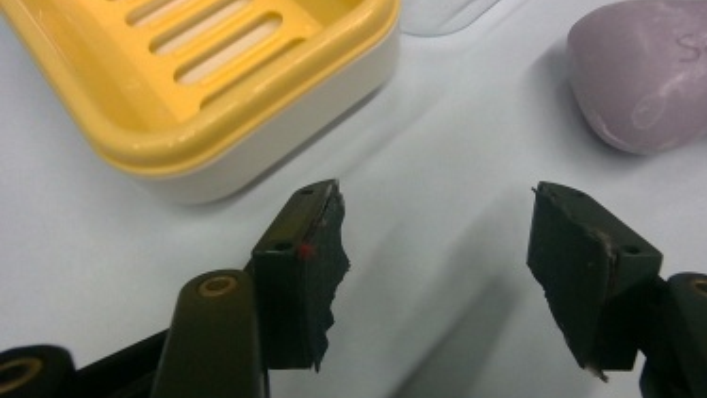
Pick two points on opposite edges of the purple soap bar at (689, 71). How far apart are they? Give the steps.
True size ≈ 3.9 cm
Edge pixels: (681, 0), (697, 137)
Size in the image = sqrt((697 - 681)^2 + (137 - 0)^2) = 138 px
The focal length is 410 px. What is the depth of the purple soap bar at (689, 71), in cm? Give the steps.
Depth = focal length * true size / size in the image = 410 * 3.9 / 138 = 11.6 cm
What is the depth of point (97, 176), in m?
0.134
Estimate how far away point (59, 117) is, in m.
0.143
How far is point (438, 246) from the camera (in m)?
0.122
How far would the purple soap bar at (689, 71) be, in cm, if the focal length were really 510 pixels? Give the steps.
Depth = focal length * true size / size in the image = 510 * 3.9 / 138 = 14.4 cm
